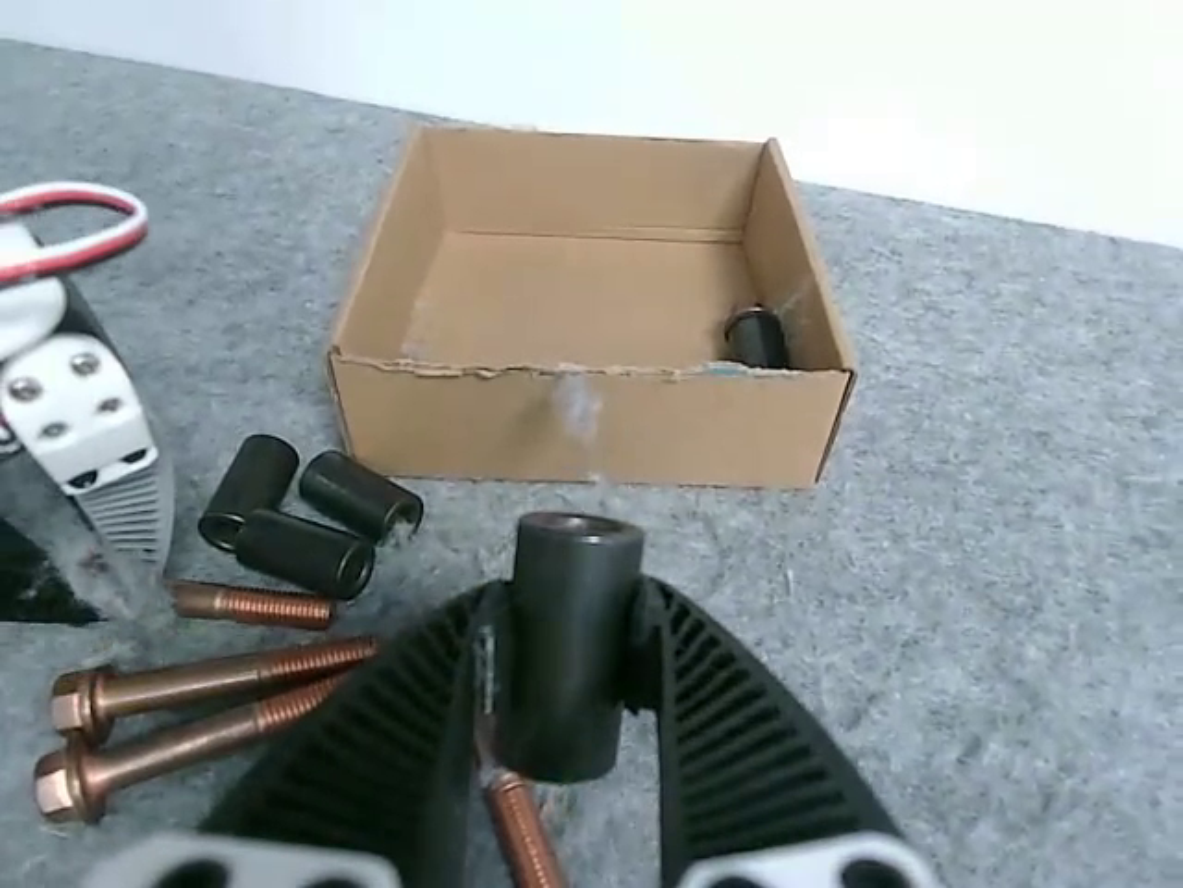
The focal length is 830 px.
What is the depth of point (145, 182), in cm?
39.6
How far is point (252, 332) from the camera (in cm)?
31.9
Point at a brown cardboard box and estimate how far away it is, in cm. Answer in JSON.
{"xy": [548, 285], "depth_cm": 34.9}
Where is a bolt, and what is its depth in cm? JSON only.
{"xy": [76, 777], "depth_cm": 18.5}
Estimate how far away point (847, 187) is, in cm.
43.5
